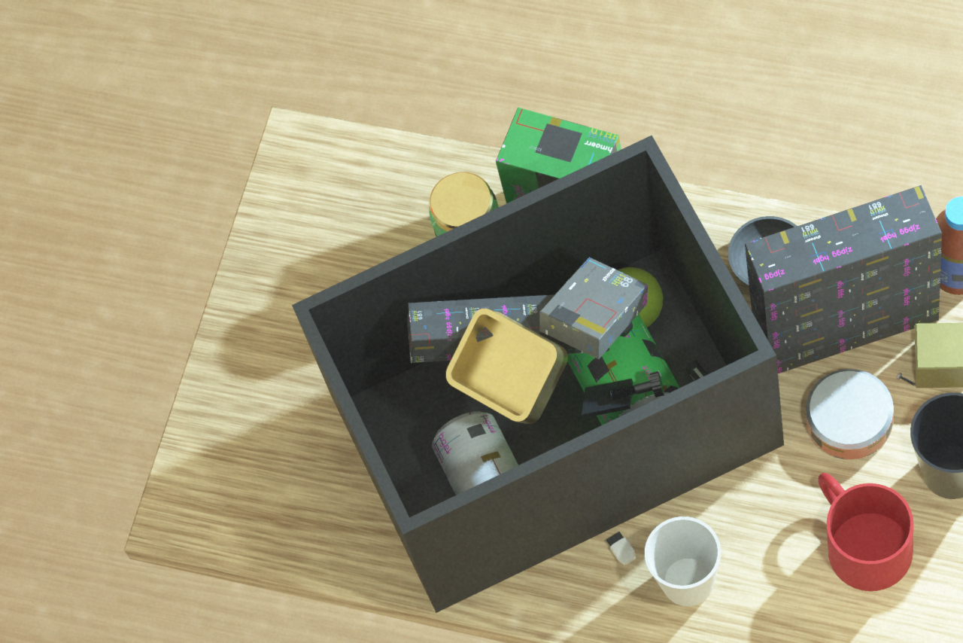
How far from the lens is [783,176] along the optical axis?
3.878 metres

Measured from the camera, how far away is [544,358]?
281.5cm

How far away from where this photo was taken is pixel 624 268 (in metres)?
2.982

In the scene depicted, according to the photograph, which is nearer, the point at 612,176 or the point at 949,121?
the point at 612,176

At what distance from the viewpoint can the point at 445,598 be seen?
2895mm

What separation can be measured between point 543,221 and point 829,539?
40.8 cm

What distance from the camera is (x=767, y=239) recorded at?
282.0cm

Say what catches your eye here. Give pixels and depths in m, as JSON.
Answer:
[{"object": "can", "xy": [849, 414], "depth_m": 2.912}, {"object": "cup", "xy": [684, 559], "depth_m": 2.904}]

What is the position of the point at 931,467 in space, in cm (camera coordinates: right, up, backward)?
(42.3, -13.7, -281.2)

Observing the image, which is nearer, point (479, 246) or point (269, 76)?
point (479, 246)

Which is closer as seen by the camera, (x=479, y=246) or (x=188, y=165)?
(x=479, y=246)

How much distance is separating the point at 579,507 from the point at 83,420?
117.8cm

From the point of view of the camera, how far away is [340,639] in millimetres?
3691

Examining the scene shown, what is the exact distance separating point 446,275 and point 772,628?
1.513 feet

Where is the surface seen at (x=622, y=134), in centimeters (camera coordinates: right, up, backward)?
(18.6, 24.6, -393.3)

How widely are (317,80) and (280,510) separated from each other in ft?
3.812

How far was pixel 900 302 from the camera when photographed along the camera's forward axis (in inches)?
114.62

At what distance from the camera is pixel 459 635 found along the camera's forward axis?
3.674 m
